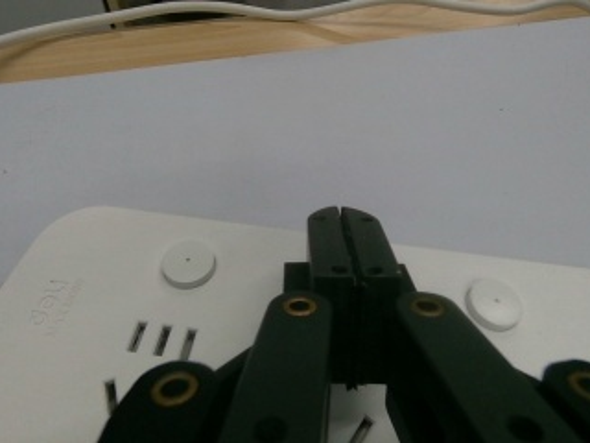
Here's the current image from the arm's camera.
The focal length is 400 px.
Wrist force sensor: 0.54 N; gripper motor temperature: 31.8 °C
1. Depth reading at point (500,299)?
4.2 inches
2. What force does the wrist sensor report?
0.54 N
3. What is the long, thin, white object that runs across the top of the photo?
It appears to be a white cable.
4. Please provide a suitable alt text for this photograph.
A dark robotic gripper with closed jaws is positioned above a white power strip.
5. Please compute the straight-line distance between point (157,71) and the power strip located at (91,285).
6.3 inches
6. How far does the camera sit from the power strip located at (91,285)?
4.2 inches
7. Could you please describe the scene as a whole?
A dark gripper with closed jaws extends into view from the bottom of the photo, over a white power strip with slots and two round white pieces on it. The strip rests on a plain, pale grey-blue surface. Behind that surface, a strip of light wood and a white cable are visible.
